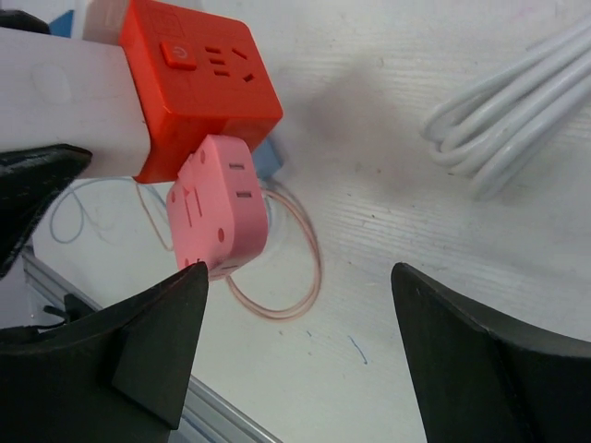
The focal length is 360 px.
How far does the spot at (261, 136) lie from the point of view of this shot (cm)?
The camera is 17.5 cm from the spot at (261, 136).
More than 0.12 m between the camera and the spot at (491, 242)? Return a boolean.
true
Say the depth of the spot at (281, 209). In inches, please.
Estimated at 11.4 in.
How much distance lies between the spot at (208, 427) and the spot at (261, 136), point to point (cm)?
I'd say 37.2 cm.
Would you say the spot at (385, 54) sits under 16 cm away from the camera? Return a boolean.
false
